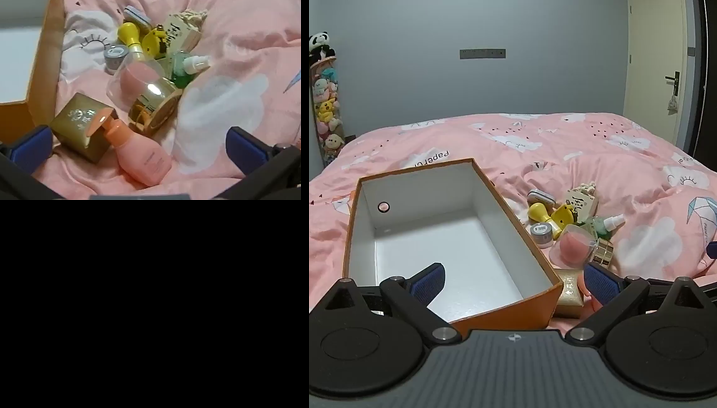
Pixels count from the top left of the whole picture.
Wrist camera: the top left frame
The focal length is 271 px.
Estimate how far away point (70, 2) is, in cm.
51.2
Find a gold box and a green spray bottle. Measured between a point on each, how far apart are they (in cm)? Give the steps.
Gold box: pixel (81, 127), depth ≈ 28.3 cm
Green spray bottle: pixel (186, 66), depth ≈ 34.9 cm
Gap in the image plane ≈ 14.0 cm
Depth gap = 34.9 − 28.3 = 6.6 cm
Total distance = √(gap in the image plane² + depth gap²) = √(14.0² + 6.6²) = 15.5 cm
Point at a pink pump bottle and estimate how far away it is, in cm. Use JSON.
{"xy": [141, 156], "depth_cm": 27.5}
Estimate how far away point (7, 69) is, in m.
0.39
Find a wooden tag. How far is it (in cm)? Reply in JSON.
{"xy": [179, 34], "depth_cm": 41.1}
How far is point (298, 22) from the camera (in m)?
0.34
